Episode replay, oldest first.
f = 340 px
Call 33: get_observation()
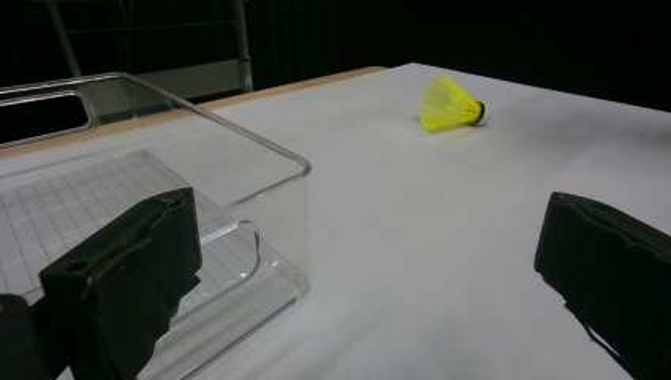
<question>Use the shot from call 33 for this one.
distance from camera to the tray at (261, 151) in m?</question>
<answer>0.179 meters</answer>
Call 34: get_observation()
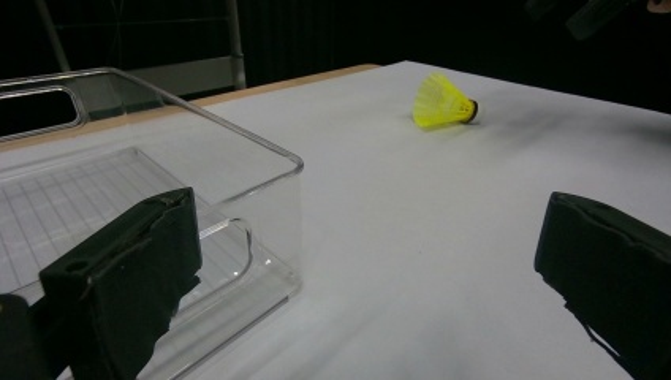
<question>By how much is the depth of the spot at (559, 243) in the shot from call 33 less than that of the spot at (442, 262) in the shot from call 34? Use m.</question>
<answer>0.138 meters</answer>
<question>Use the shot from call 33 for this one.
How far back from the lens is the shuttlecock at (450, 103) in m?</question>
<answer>0.391 meters</answer>
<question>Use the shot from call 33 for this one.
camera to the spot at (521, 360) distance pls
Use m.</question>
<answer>0.164 meters</answer>
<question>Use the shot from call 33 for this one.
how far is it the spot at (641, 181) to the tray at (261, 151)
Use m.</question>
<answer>0.346 meters</answer>
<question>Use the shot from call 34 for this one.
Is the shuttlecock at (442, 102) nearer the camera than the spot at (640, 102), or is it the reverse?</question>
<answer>the shuttlecock at (442, 102)</answer>
